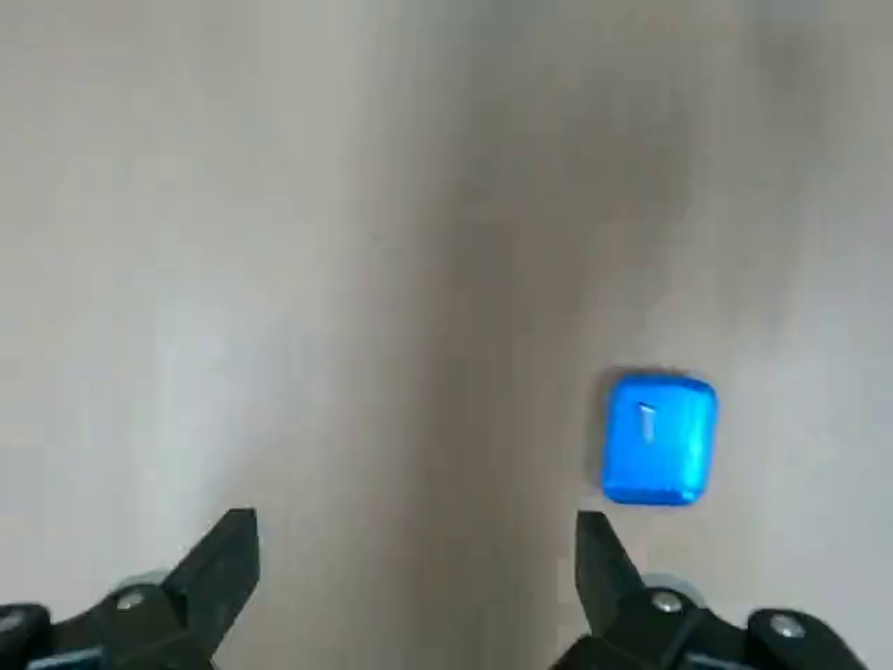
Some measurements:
| the screw at 783,624 from gripper fingertips | 9.3 centimeters |
